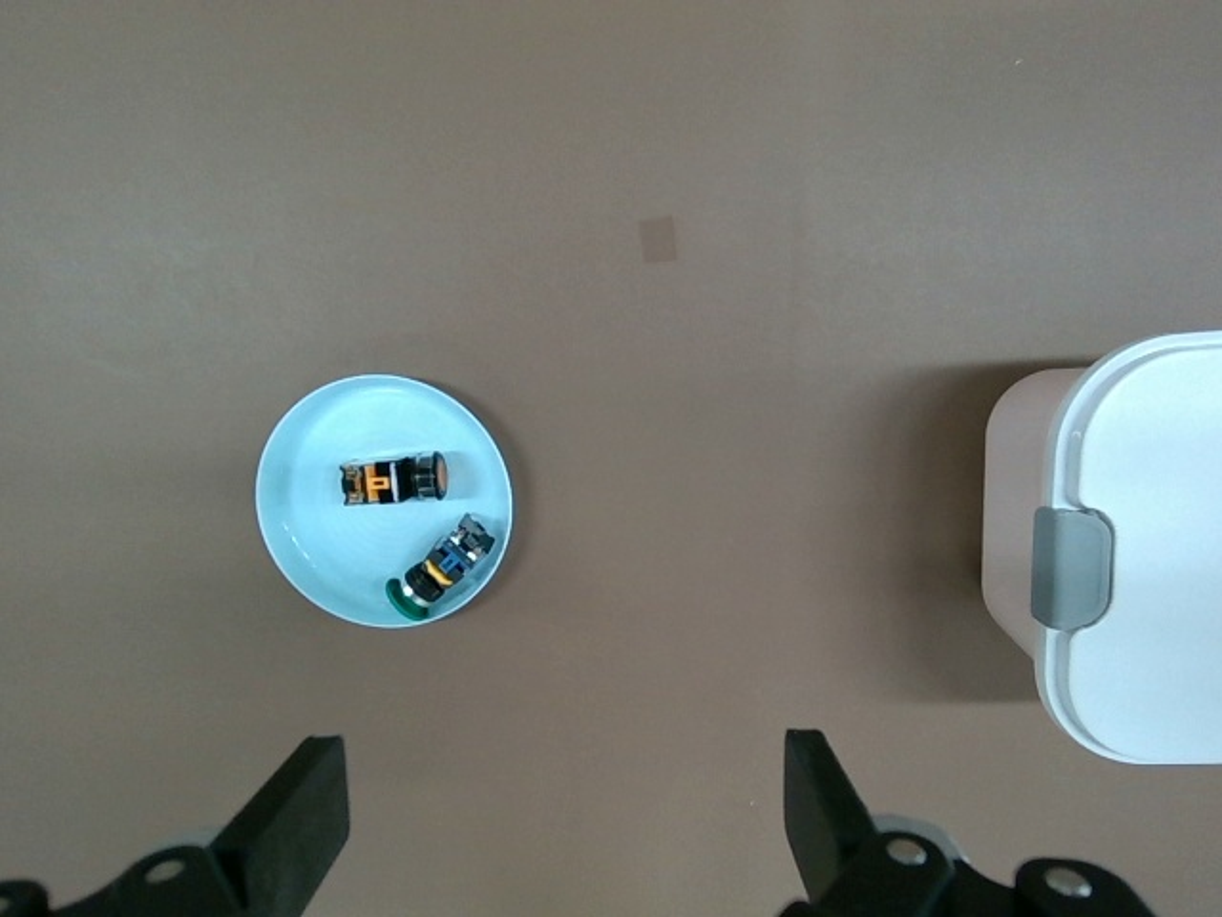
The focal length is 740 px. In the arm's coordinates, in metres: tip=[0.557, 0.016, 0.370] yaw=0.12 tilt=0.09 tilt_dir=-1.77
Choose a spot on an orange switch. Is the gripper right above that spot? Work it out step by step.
Orange switch: at (392, 478)
Going straight down, the gripper lands at: (618, 460)
Gap right in the image ~ -0.152 m
Gap up in the image ~ -0.003 m
Image right, in the arm's axes = (cos(yaw), sin(yaw)) = (cos(0.12), sin(0.12)) = (0.993, 0.120)
Image up, in the arm's axes = (-sin(yaw), cos(yaw)) = (-0.120, 0.993)
Move = gap right * image right + gap up * image up = -0.152 * (0.993, 0.120) + (-0.003) * (-0.120, 0.993) = (-0.151, -0.021) m
New position = tip + move = (0.557, 0.016) + (-0.151, -0.021) = (0.406, -0.005) m
Distance to move = sqrt((-0.151)**2 + (-0.021)**2) = 0.152 m
Lined up (within 0.02 m)? 0.152 >= 0.02, so no
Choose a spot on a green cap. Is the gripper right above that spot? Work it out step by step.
Green cap: at (442, 564)
Going straight down, the gripper lands at: (618, 460)
Gap right in the image ~ -0.123 m
Gap up in the image ~ -0.065 m
Image right, in the arm's axes = (cos(yaw), sin(yaw)) = (cos(0.12), sin(0.12)) = (0.993, 0.120)
Image up, in the arm's axes = (-sin(yaw), cos(yaw)) = (-0.120, 0.993)
Move = gap right * image right + gap up * image up = -0.123 * (0.993, 0.120) + (-0.065) * (-0.120, 0.993) = (-0.114, -0.079) m
New position = tip + move = (0.557, 0.016) + (-0.114, -0.079) = (0.443, -0.063) m
Distance to move = sqrt((-0.114)**2 + (-0.079)**2) = 0.139 m
Lined up (within 0.02 m)? 0.139 >= 0.02, so no
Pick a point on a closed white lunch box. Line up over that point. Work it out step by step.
Closed white lunch box: at (1148, 574)
Going straight down, the gripper lands at: (618, 460)
Gap right in the image ~ 0.281 m
Gap up in the image ~ -0.039 m
Image right, in the arm's axes = (cos(yaw), sin(yaw)) = (cos(0.12), sin(0.12)) = (0.993, 0.120)
Image up, in the arm's axes = (-sin(yaw), cos(yaw)) = (-0.120, 0.993)
Move = gap right * image right + gap up * image up = 0.281 * (0.993, 0.120) + (-0.039) * (-0.120, 0.993) = (0.284, -0.005) m
New position = tip + move = (0.557, 0.016) + (0.284, -0.005) = (0.841, 0.011) m
Distance to move = sqrt(0.284**2 + (-0.005)**2) = 0.284 m
Lined up before the move (within 0.02 m)? 0.284 >= 0.02, so no
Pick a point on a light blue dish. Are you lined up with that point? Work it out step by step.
Light blue dish: at (316, 545)
Going straight down, the gripper lands at: (618, 460)
Gap right in the image ~ -0.226 m
Gap up in the image ~ -0.058 m
Image right, in the arm's axes = (cos(yaw), sin(yaw)) = (cos(0.12), sin(0.12)) = (0.993, 0.120)
Image up, in the arm's axes = (-sin(yaw), cos(yaw)) = (-0.120, 0.993)
Move = gap right * image right + gap up * image up = -0.226 * (0.993, 0.120) + (-0.058) * (-0.120, 0.993) = (-0.217, -0.085) m
New position = tip + move = (0.557, 0.016) + (-0.217, -0.085) = (0.340, -0.069) m
Distance to move = sqrt((-0.217)**2 + (-0.085)**2) = 0.233 m
Lined up (within 0.02 m)? 0.233 >= 0.02, so no
